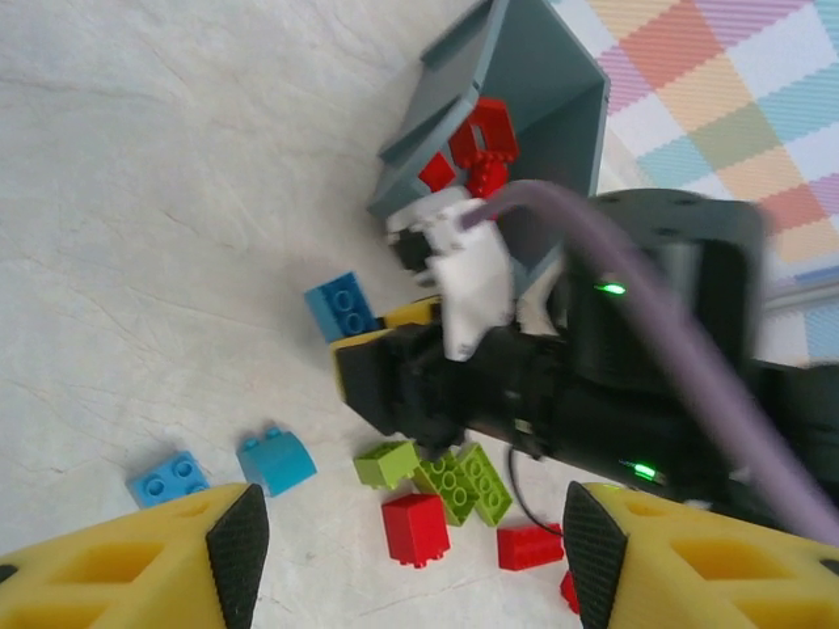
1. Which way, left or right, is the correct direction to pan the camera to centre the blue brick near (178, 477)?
left
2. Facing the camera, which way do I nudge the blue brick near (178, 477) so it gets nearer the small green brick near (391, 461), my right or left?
left
